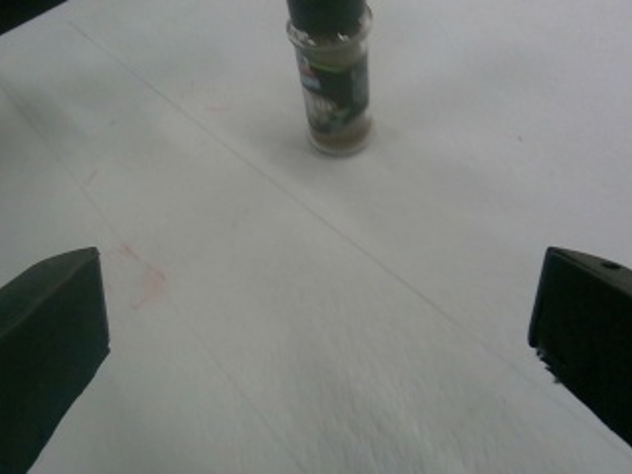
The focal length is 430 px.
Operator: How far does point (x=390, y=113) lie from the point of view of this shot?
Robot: 285 mm
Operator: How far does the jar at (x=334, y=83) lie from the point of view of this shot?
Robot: 224 mm
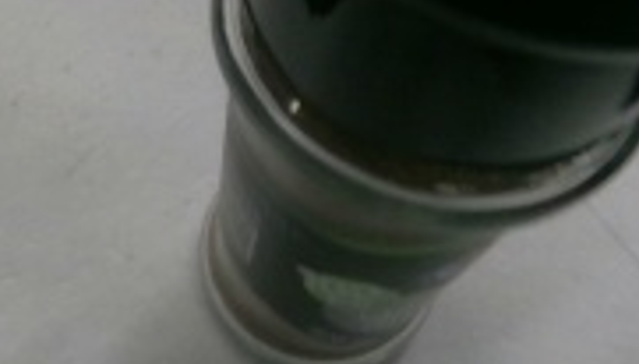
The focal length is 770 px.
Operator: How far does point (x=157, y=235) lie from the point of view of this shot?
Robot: 139 mm
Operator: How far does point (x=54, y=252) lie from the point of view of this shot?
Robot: 135 mm
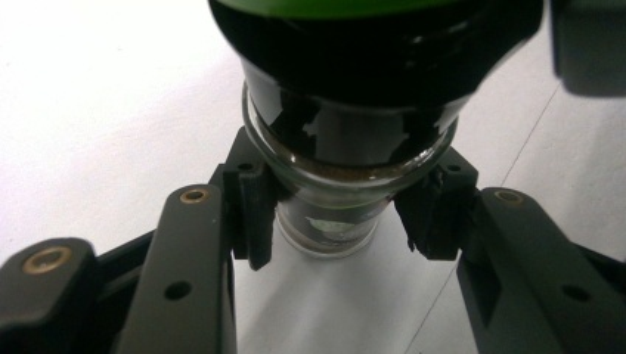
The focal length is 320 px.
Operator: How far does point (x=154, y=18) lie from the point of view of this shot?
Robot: 179 mm
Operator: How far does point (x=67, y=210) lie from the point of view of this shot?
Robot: 134 mm
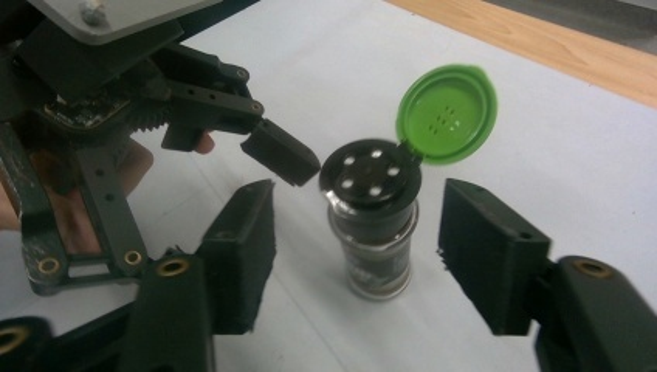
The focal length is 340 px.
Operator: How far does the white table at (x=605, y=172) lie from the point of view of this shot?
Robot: 235 mm
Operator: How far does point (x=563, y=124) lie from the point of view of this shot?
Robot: 264 mm
